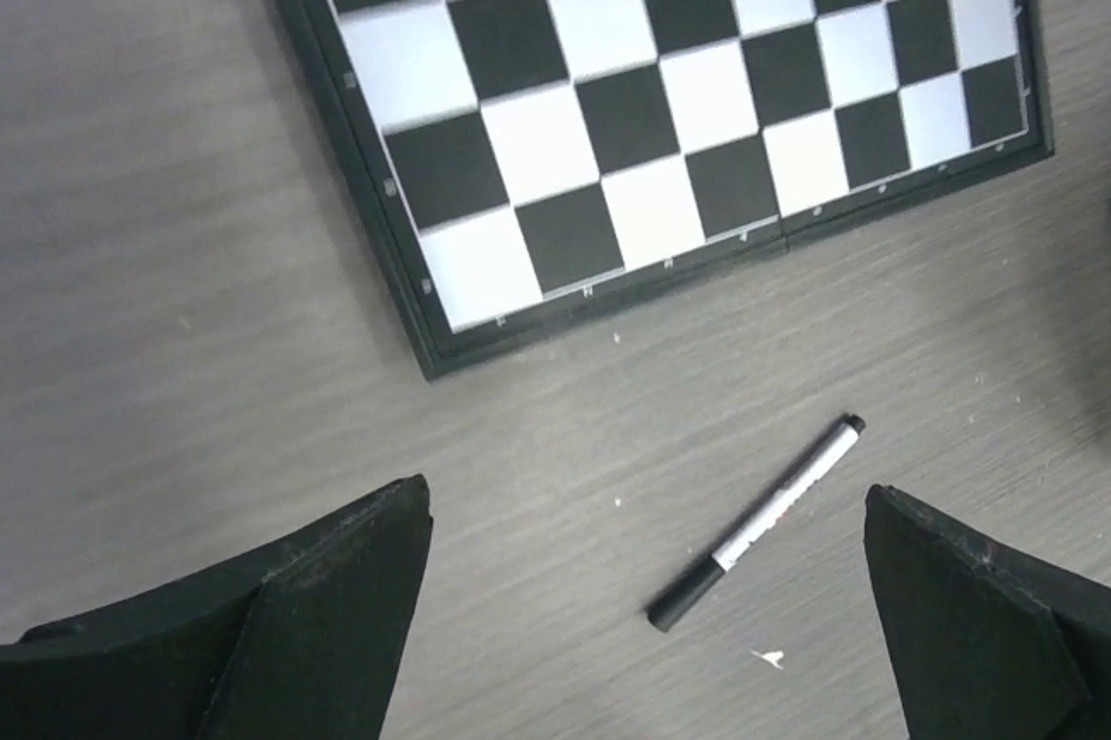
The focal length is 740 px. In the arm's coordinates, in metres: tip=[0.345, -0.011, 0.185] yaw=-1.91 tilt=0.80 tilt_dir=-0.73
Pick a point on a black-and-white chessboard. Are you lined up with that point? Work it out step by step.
Black-and-white chessboard: at (594, 137)
Going straight down, the gripper lands at: (502, 394)
Gap right in the image ≈ 0.033 m
Gap up in the image ≈ 0.099 m
Image right, in the arm's axes = (cos(yaw), sin(yaw)) = (cos(-1.91), sin(-1.91)) = (-0.333, -0.943)
Image up, in the arm's axes = (-sin(yaw), cos(yaw)) = (0.943, -0.333)
Move = gap right · image right + gap up · image up = 0.033 · (-0.333, -0.943) + 0.099 · (0.943, -0.333) = (0.082, -0.064) m
New position = tip + move = (0.345, -0.011) + (0.082, -0.064) = (0.427, -0.075) m
Length of the move = √(0.082² + (-0.064)²) = 0.104 m
Lined up (within 0.02 m)? 0.104 ≥ 0.02, so no
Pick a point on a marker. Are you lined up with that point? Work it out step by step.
Marker: at (685, 591)
Going straight down, the gripper lands at: (502, 394)
Gap right in the image ≈ 0.082 m
Gap up in the image ≈ -0.097 m
Image right, in the arm's axes = (cos(yaw), sin(yaw)) = (cos(-1.91), sin(-1.91)) = (-0.333, -0.943)
Image up, in the arm's axes = (-sin(yaw), cos(yaw)) = (0.943, -0.333)
Move = gap right · image right + gap up · image up = 0.082 · (-0.333, -0.943) + (-0.097) · (0.943, -0.333) = (-0.119, -0.045) m
New position = tip + move = (0.345, -0.011) + (-0.119, -0.045) = (0.226, -0.056) m
Length of the move = √((-0.119)² + (-0.045)²) = 0.127 m
Lined up (within 0.02 m)? 0.127 ≥ 0.02, so no
